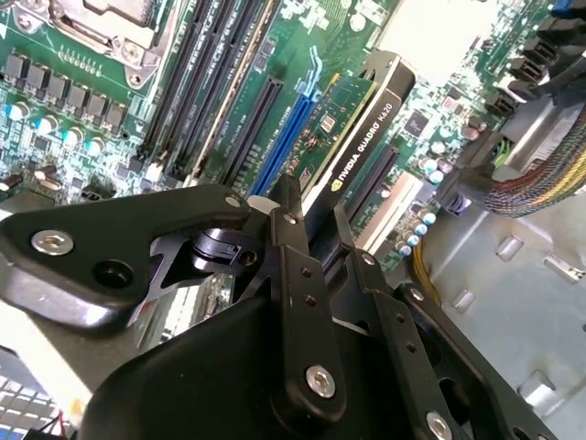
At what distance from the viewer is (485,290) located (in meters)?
0.193

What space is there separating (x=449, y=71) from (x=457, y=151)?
49 millimetres

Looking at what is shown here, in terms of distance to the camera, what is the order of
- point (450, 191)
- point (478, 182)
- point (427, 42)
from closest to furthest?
point (478, 182) → point (427, 42) → point (450, 191)

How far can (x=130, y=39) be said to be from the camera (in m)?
0.183

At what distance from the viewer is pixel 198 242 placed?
102 millimetres

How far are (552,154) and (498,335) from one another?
3.46 inches

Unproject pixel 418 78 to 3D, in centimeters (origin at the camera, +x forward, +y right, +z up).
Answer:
(20.6, 7.3, 8.1)

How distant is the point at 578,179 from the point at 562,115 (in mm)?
65

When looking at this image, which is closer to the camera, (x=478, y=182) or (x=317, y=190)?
(x=317, y=190)

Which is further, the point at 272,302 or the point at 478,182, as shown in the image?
the point at 478,182

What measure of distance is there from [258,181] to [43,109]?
0.409ft

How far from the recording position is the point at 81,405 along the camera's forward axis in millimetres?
56

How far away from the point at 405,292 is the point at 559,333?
89 millimetres

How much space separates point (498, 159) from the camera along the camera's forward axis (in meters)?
0.192

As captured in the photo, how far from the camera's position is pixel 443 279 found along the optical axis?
0.223 meters

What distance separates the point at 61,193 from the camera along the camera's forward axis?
0.218 m

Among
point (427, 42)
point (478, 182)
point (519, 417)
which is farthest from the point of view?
point (427, 42)

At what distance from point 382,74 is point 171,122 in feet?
0.409

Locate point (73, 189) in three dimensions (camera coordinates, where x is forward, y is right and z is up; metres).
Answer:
(0.217, -0.132, 0.018)

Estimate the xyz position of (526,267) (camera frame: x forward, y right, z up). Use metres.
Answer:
(0.177, 0.116, -0.024)

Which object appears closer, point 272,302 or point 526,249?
point 272,302

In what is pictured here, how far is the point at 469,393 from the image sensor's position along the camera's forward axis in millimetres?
89

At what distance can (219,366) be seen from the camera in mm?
65
